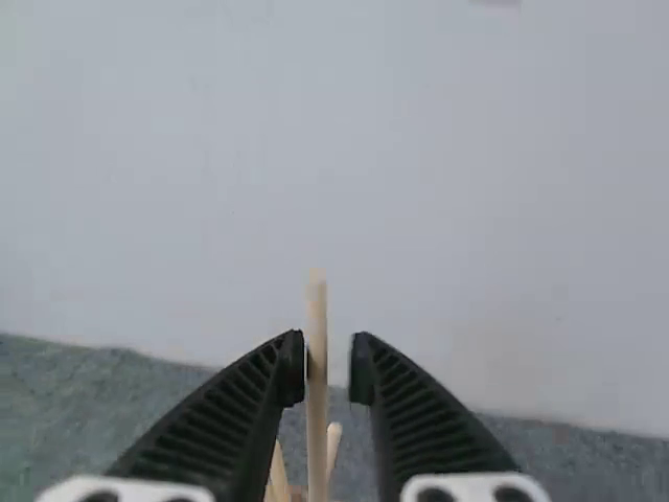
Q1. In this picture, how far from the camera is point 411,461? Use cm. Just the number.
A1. 8.2

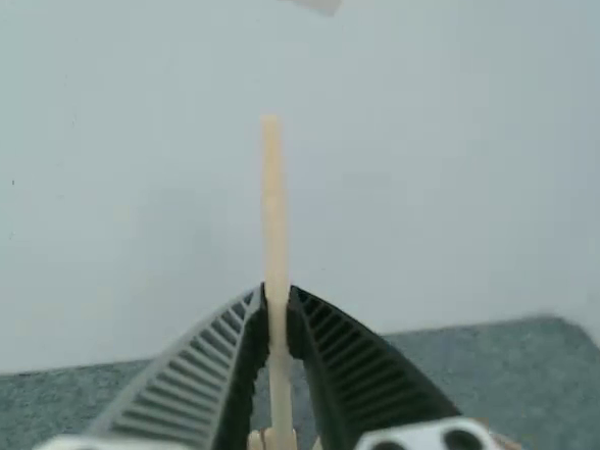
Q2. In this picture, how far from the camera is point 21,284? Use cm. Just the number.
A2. 35.5

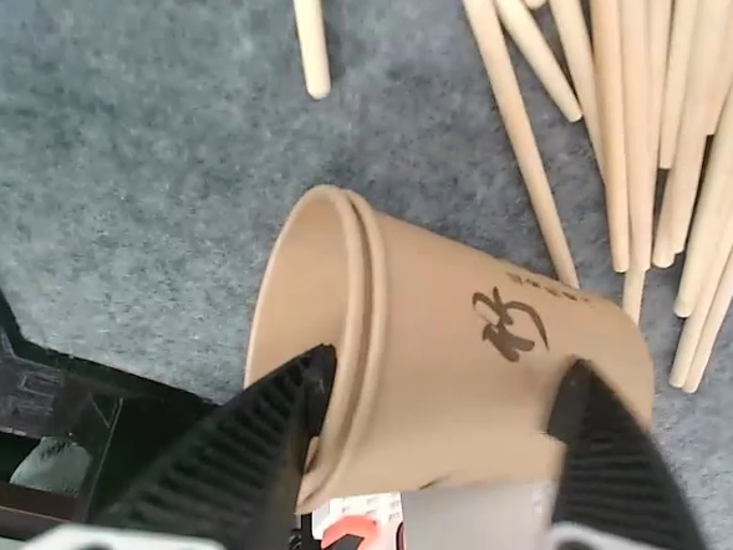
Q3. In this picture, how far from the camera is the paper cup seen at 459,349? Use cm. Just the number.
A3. 12.0

